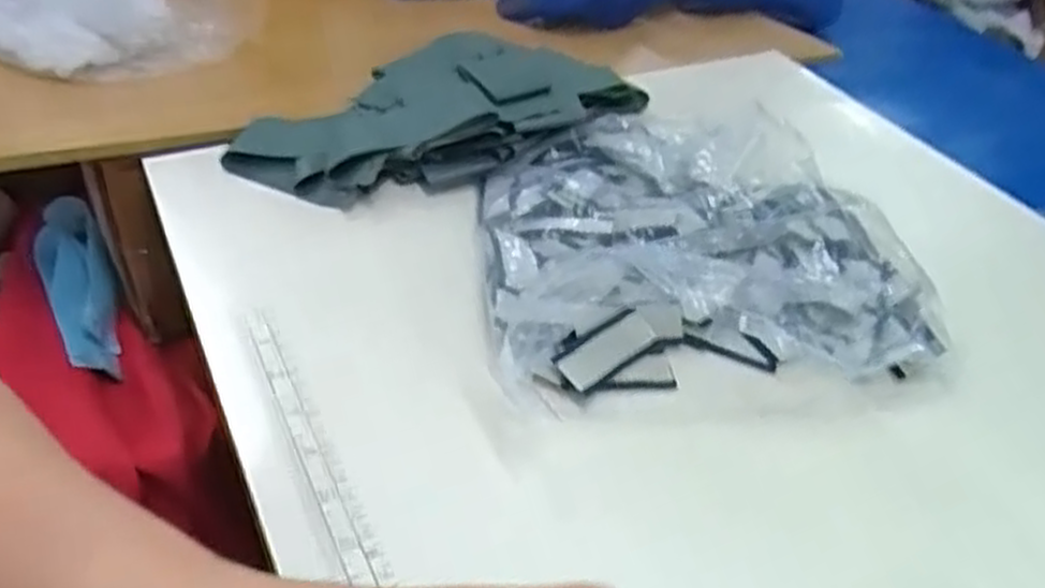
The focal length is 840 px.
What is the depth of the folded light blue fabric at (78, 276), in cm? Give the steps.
Endpoints: (55, 198), (118, 380)
Real size ≈ 14.6 cm
Apparent size = sqrt((118 - 55)^2 + (380 - 198)^2) = 193 px
Depth = focal length * real size / apparent size = 840 * 14.6 / 193 = 63.5 cm
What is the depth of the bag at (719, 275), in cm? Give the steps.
Endpoints: (489, 330), (934, 286)
Real size ≈ 26.2 cm
Apparent size = sqrt((934 - 489)^2 + (330 - 286)^2) = 447 px
Depth = focal length * real size / apparent size = 840 * 26.2 / 447 = 49.2 cm
